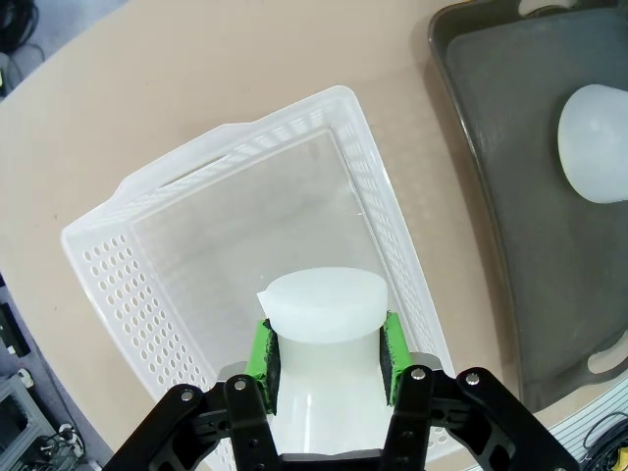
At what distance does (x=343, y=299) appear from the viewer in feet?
0.433

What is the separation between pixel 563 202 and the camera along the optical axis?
0.258 m

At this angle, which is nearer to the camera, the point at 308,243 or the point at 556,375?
the point at 308,243

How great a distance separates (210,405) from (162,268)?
0.682ft

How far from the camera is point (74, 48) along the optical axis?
228mm

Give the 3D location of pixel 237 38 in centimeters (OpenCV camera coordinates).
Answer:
(-5.6, -15.0, 23.2)

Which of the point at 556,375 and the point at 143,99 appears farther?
the point at 556,375

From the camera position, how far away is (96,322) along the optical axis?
300 mm

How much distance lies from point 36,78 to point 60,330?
0.258 meters

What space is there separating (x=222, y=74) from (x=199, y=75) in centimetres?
1.8

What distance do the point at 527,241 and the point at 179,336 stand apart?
31.2 centimetres

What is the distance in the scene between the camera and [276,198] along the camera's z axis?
0.873 feet

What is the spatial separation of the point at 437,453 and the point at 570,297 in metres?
0.195

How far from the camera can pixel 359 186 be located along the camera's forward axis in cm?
25.9

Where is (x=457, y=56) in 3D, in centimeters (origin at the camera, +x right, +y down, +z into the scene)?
(10.8, -13.8, 22.9)

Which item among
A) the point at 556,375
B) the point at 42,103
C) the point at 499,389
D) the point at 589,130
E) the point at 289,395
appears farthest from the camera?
the point at 556,375

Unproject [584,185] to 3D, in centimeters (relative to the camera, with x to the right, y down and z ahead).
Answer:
(23.2, -4.7, 24.1)

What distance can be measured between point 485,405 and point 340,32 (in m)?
0.249

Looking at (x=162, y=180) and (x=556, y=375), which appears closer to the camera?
(x=162, y=180)

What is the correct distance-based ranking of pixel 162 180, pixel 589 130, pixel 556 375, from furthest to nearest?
1. pixel 556 375
2. pixel 589 130
3. pixel 162 180

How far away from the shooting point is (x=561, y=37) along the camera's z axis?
0.219 meters

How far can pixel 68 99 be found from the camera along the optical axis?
0.241 metres

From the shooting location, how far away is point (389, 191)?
18.8cm
